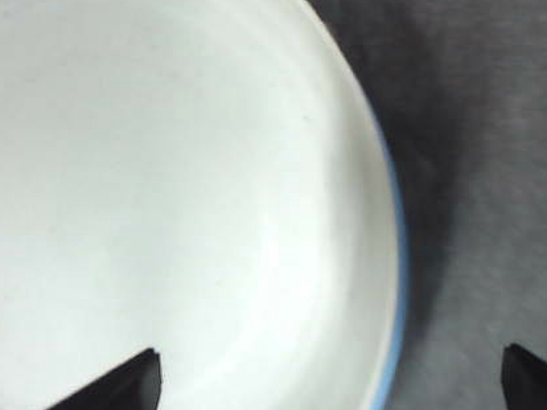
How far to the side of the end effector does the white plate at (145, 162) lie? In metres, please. left by 0.063 m
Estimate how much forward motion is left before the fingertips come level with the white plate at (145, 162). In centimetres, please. approx. 9.0 cm
